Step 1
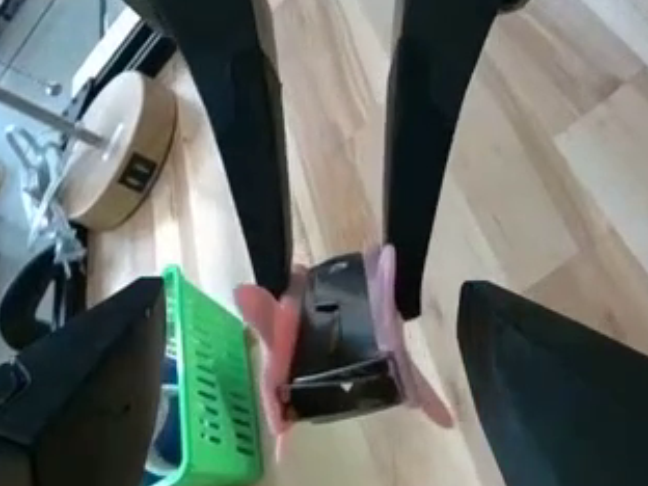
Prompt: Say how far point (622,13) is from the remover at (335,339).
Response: 23.7 cm

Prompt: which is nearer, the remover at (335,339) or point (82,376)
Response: Point (82,376)

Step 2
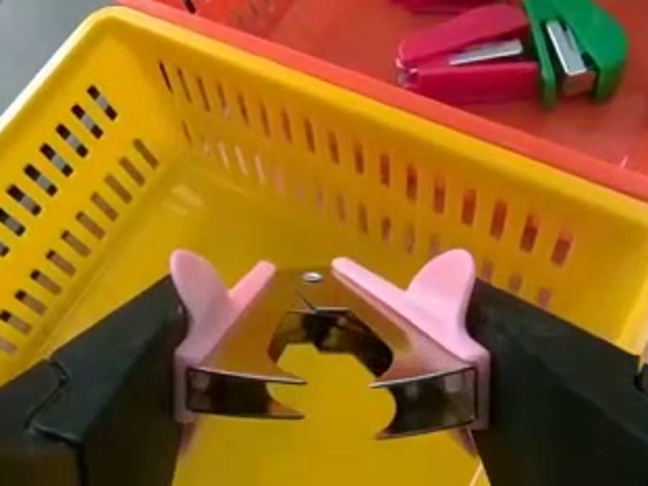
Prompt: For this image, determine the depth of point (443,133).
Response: 14.6 cm

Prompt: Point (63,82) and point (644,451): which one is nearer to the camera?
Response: Point (644,451)

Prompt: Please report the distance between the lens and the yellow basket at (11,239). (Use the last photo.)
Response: 17.6 cm

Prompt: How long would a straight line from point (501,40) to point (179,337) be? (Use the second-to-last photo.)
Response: 21.1 cm

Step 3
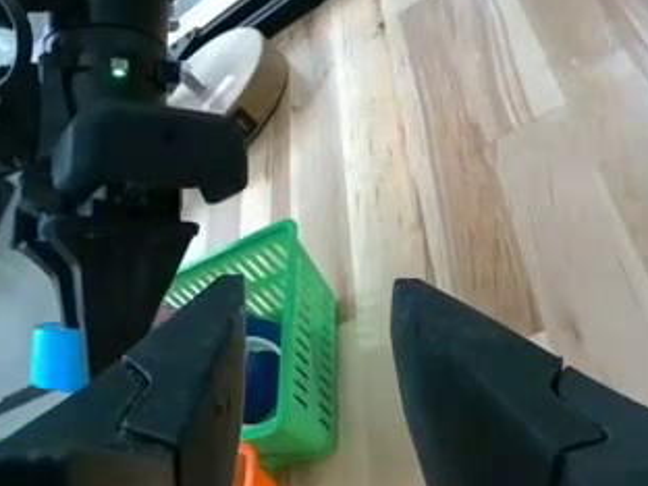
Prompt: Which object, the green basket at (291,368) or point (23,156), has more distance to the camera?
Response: The green basket at (291,368)

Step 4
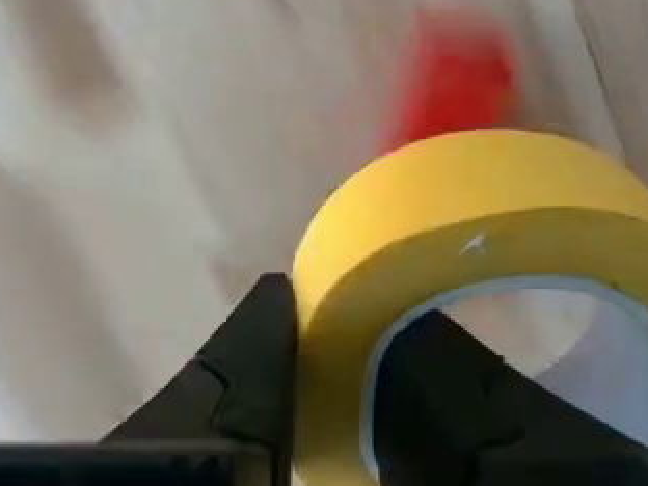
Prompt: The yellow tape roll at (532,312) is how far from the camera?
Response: 15.1 cm

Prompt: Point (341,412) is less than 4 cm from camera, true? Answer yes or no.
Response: No

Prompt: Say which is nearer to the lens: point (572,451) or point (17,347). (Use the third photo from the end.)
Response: Point (572,451)

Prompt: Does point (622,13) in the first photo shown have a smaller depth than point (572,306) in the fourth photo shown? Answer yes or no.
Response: No

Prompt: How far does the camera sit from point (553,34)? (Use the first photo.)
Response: 30.2 cm

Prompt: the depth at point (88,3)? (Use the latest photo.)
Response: 14.0 cm

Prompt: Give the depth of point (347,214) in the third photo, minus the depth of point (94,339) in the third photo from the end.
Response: 33.5 cm

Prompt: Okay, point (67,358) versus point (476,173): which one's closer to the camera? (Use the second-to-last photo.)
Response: Point (67,358)

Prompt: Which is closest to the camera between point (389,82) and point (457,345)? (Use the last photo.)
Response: Point (457,345)

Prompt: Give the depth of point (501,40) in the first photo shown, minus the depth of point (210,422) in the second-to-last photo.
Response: 25.5 cm

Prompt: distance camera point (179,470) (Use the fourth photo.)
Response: 3.5 cm

